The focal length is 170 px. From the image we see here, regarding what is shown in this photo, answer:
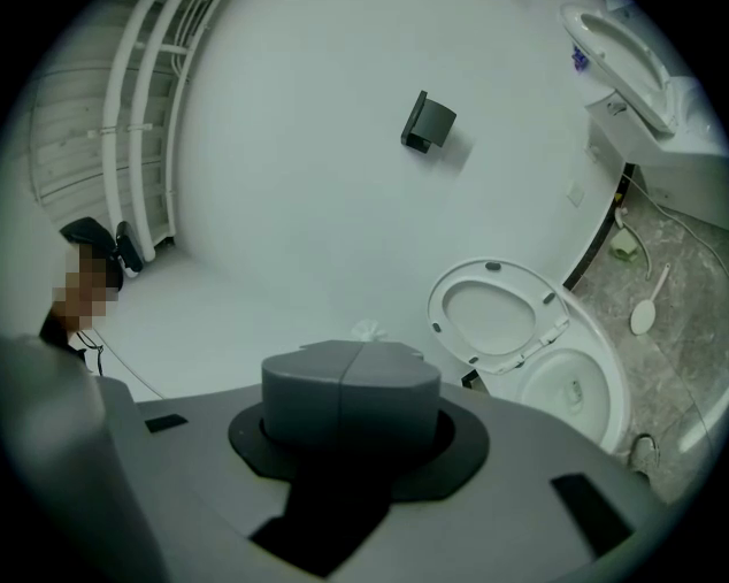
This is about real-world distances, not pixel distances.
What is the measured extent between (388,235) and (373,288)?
0.289 meters

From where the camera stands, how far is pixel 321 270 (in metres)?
0.918

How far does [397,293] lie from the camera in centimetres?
89.1

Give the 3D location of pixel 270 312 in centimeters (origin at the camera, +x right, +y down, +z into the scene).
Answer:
(-60.8, 13.6, 104.4)

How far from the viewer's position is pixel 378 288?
2.942ft

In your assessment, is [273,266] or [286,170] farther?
[273,266]

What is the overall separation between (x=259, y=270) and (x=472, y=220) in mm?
1202

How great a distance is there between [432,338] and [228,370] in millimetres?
1131

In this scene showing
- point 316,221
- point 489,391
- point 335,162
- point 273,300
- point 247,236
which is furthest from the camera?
point 273,300

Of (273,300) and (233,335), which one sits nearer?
(233,335)

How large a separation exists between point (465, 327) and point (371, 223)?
21.76 inches

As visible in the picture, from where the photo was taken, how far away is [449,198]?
59.9cm

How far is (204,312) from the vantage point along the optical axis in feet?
2.537

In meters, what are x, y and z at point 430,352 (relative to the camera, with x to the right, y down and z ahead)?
(0.435, 0.402, 1.072)

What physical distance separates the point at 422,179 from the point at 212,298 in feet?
4.192

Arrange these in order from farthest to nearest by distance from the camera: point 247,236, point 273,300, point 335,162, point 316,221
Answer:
point 273,300, point 247,236, point 316,221, point 335,162

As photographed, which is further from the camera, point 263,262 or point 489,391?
point 263,262

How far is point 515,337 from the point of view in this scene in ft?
1.494

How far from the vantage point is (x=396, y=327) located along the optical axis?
39.98 inches

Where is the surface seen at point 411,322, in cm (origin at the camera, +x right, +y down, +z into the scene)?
(26.8, 17.9, 97.3)

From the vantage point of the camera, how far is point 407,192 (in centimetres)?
62.7

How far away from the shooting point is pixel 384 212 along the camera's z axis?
68.9cm

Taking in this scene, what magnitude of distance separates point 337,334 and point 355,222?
0.739 metres
